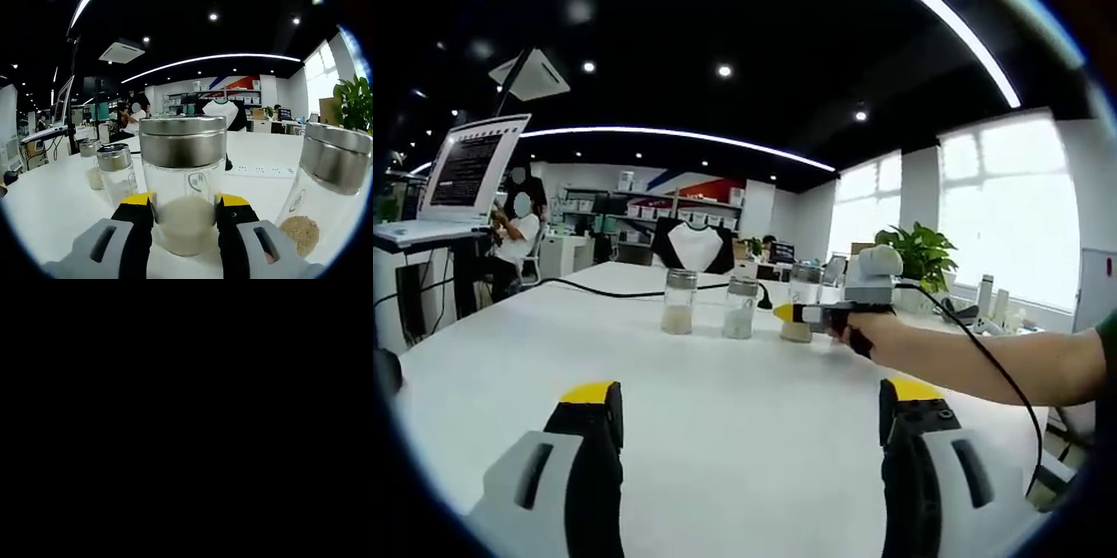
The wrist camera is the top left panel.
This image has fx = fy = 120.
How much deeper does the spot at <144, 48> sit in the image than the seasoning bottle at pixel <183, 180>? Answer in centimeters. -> 221.2 cm
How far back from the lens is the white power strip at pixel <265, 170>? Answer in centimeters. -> 22.9 cm
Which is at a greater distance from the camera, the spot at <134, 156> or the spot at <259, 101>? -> The spot at <259, 101>
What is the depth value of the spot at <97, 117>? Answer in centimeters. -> 134.9 cm
